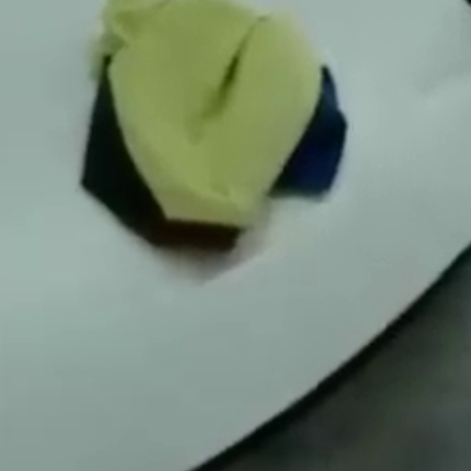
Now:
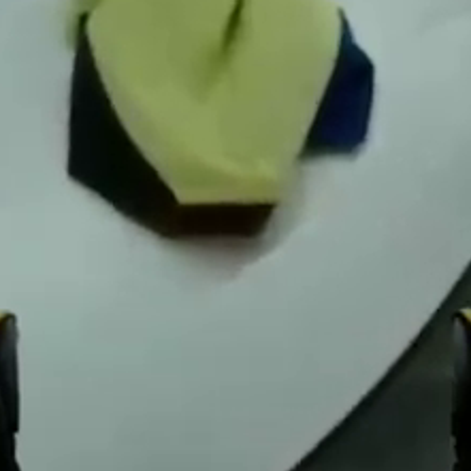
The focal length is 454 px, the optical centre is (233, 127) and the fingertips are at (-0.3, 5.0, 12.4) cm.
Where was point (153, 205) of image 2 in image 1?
[147, 217]
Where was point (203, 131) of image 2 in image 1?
[193, 164]
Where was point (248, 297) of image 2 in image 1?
[214, 301]
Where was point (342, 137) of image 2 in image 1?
[310, 182]
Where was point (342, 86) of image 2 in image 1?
[315, 139]
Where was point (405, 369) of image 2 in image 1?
[338, 388]
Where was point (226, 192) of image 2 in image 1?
[206, 215]
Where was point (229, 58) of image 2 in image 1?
[221, 108]
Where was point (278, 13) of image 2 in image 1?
[264, 75]
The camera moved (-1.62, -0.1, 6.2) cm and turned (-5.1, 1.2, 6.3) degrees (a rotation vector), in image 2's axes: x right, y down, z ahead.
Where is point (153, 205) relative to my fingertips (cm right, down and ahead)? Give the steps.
In image 1: (147, 217)
Lens distortion: too large to triangulate
Depth by eye ≈ 25.5 cm
Right of the camera = (x − centre x) × depth ÷ focal length = (153 − 233) × 25.5 ÷ 454 = -4.5 cm
Down from the camera = (y − centre y) × depth ÷ focal length = (205 − 127) × 25.5 ÷ 454 = 4.4 cm
Offset = (right, down, depth) − fingertips = (-4.5, 4.4, 25.5) − (-0.3, 5.0, 12.4) = (-4.2, -0.6, 13.1) cm
If I closed now, would that point be between the fingertips? no
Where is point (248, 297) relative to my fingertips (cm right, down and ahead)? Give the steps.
In image 1: (214, 301)
Lens distortion: too large to triangulate
Depth by eye ≈ 23.9 cm
Right of the camera ≈ 0.8 cm
Down from the camera ≈ 9.4 cm
Offset = (right, down, depth) − fingertips = (0.8, 9.4, 23.9) − (-0.3, 5.0, 12.4) = (1.1, 4.4, 11.5) cm
If I closed now, would that point be between the fingertips? no
